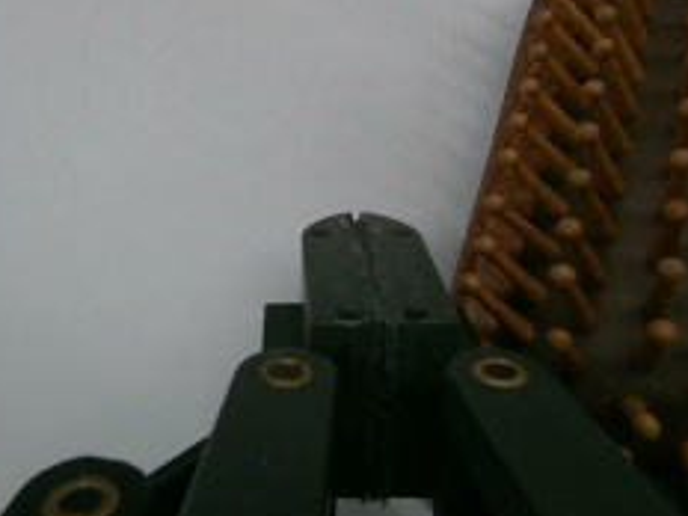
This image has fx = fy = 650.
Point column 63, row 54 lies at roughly 6 in from the camera.
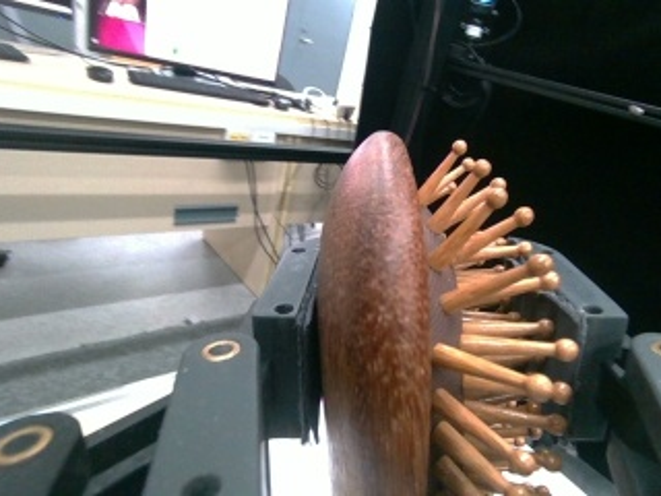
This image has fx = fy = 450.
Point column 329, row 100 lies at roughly 69 in from the camera.
